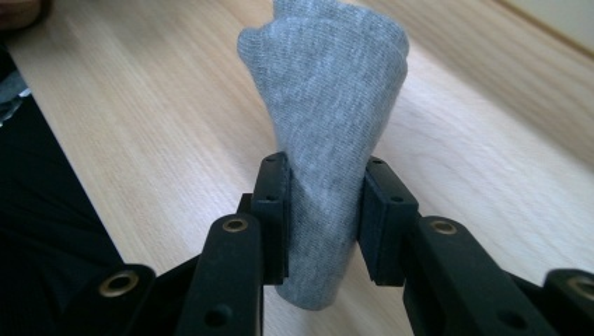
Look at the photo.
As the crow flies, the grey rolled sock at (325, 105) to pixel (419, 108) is 75 millimetres.
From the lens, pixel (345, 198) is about 91 millimetres away.
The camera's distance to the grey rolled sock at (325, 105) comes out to 87 millimetres.
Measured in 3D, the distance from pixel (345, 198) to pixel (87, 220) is 216 millimetres.
